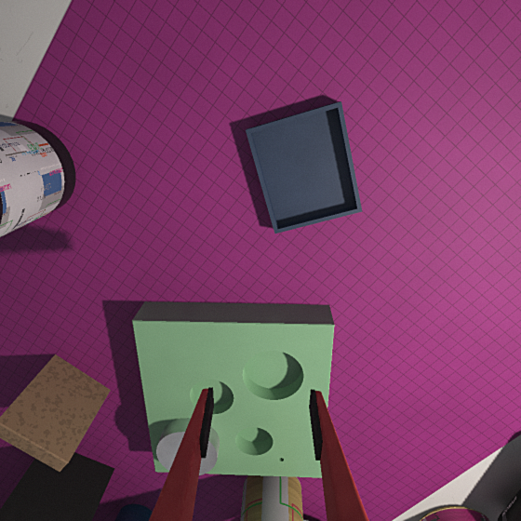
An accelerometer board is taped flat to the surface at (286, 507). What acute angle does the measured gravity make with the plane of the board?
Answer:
0°
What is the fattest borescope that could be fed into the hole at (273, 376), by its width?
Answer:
4.4 centimeters
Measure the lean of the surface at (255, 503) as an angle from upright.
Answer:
0°
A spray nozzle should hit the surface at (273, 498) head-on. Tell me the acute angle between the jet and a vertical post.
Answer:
90°
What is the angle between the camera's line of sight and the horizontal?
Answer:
67°
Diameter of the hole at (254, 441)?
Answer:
3.0 centimeters
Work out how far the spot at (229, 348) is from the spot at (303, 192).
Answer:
11.9 centimeters
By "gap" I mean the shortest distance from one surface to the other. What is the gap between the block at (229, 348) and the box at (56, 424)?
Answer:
3.9 centimeters
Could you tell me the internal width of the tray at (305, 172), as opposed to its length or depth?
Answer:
5.2 centimeters
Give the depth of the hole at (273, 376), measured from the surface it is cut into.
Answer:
1.2 centimeters
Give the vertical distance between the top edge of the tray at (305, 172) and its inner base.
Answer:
0.9 centimeters
